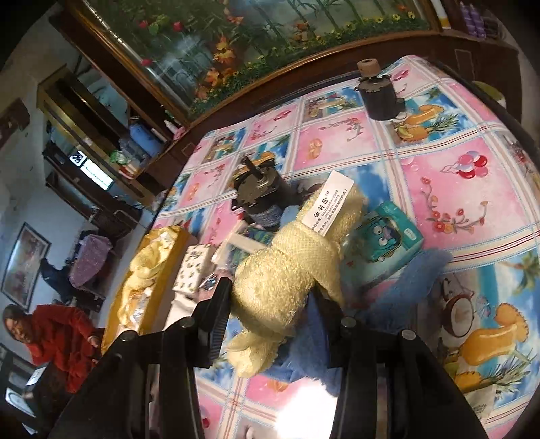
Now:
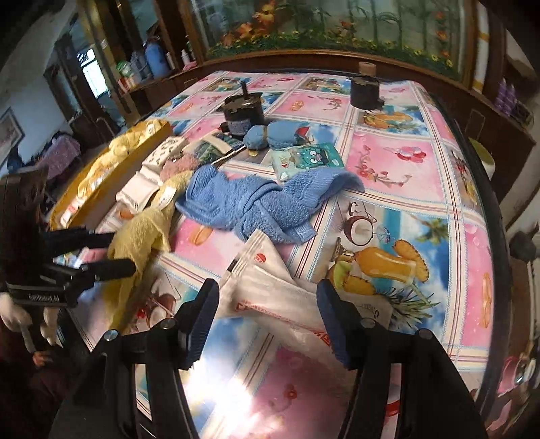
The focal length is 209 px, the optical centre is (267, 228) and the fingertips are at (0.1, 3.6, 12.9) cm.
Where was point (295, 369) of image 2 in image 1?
out of view
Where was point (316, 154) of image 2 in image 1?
[382, 229]
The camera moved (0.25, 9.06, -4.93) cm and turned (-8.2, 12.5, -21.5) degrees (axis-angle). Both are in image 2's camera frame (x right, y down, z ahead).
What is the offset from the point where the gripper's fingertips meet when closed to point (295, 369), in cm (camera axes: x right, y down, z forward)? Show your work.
Same point in image 1: out of view, so can't triangulate
Estimated depth ≈ 12.3 cm
Right of the camera ≈ 2.0 cm
Down from the camera ≈ 10.1 cm
Offset = (right, down, depth) − fingertips = (2.0, 10.1, 12.3) − (0.1, 3.6, 12.9) = (1.9, 6.5, -0.6) cm
Would closing now pinch that exact spot? no
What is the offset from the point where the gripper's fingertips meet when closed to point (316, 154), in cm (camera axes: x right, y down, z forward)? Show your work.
Same point in image 1: (382, 229)
Lens distortion: too large to triangulate
Estimated depth ≈ 22.2 cm
Right of the camera ≈ 5.6 cm
Down from the camera ≈ -8.5 cm
Offset = (right, down, depth) − fingertips = (5.6, -8.5, 22.2) − (0.1, 3.6, 12.9) = (5.5, -12.1, 9.3) cm
Would closing now pinch that exact spot? no
